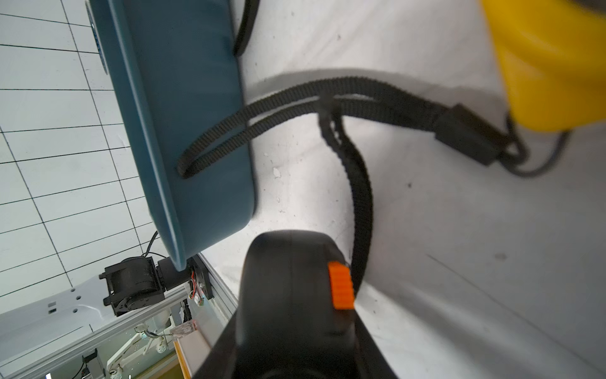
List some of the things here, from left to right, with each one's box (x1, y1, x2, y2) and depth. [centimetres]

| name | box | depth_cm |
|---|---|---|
| blue plastic bin | [87, 0, 255, 270] | 11.2 |
| black wrist strap | [176, 77, 570, 294] | 5.8 |
| black wrist strap | [233, 0, 260, 57] | 11.9 |

